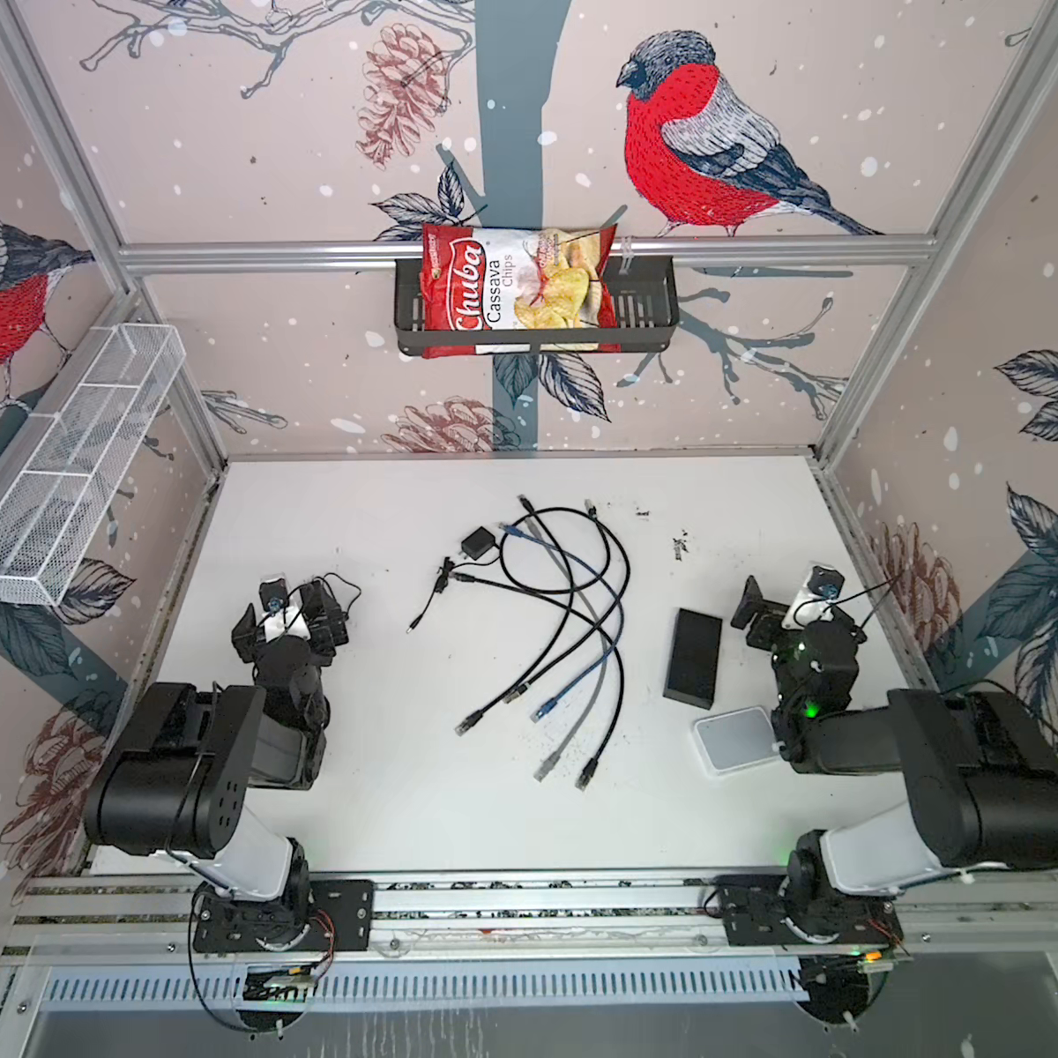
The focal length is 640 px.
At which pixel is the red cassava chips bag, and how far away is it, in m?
(473, 278), 0.908 m
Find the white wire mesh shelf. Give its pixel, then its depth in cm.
(33, 537), 72.4 cm
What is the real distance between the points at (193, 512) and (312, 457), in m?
0.253
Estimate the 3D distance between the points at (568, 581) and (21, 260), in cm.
86.7
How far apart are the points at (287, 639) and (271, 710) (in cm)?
7.8
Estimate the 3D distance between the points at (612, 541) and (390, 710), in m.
0.461
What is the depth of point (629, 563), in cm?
106.5
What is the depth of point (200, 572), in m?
1.097
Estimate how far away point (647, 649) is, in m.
0.967
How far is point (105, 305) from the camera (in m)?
0.957
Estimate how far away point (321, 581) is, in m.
1.039
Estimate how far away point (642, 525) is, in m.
1.139
